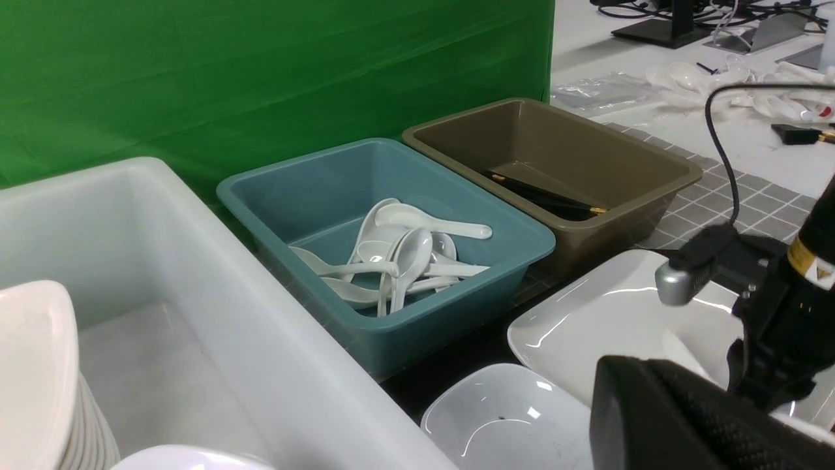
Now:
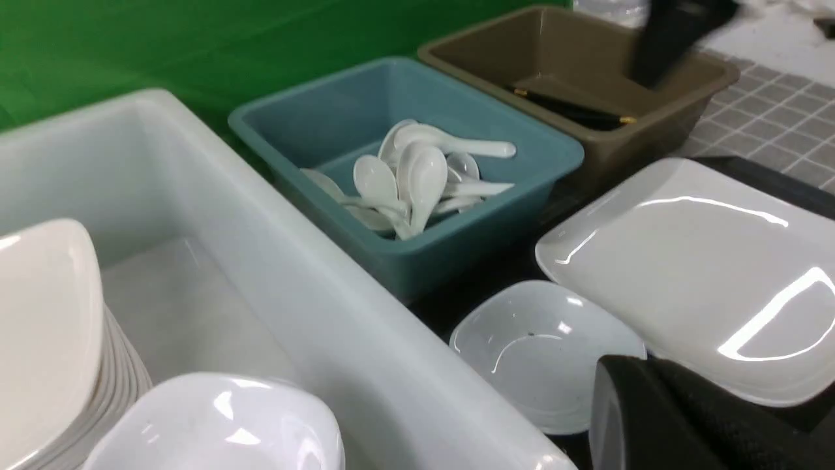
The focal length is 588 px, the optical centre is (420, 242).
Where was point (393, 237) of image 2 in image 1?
[370, 313]
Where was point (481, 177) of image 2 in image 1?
[458, 258]
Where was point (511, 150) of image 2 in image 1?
[487, 233]
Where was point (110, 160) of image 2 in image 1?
[97, 224]
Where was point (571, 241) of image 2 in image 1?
[542, 326]
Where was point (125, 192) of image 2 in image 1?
[108, 256]
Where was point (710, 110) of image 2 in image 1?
[675, 205]
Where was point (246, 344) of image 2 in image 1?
[216, 415]
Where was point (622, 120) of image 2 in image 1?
[593, 210]
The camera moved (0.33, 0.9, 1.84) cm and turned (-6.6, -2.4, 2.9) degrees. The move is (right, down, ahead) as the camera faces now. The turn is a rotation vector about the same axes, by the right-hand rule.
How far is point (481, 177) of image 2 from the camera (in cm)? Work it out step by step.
In image 1: (458, 258)
Lens distortion: small
Corrected for the turn = (458, 258) rotated by (6.6, 2.4, -2.9) degrees = (482, 187)
Disparity in y = 187 - 177 = 10 px
Pixels from centre = 187 - 242 = -55 px
Depth = (focal length * move down - pixels from centre * move ahead) / disparity = (588 * 0.9 - (-55) * 1.84) / 10 = (529.2 - (-101.2)) / 10 = 630.4 / 10 = 63.0 cm
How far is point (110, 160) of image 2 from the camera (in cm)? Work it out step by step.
In image 1: (97, 224)
Lens distortion: small
Corrected for the turn = (97, 224) rotated by (6.6, 2.4, -2.9) degrees = (124, 172)
Disparity in x = 124 - 110 = 14 px
Pixels from centre = 124 - 420 = -296 px
Depth = (focal length * move right - pixels from centre * move ahead) / disparity = (588 * 0.33 - (-296) * 1.84) / 14 = (194.04 - (-544.64)) / 14 = 738.68 / 14 = 52.8 cm
